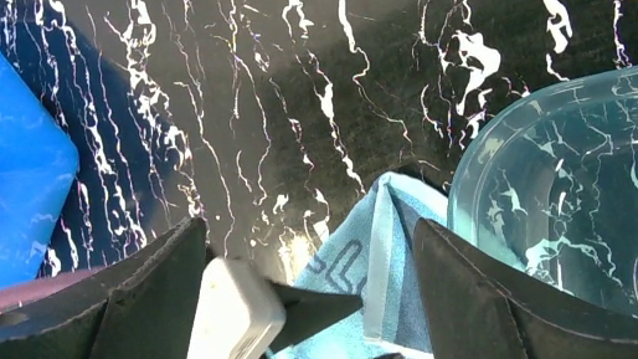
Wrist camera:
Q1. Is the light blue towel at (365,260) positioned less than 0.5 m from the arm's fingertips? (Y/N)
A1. Y

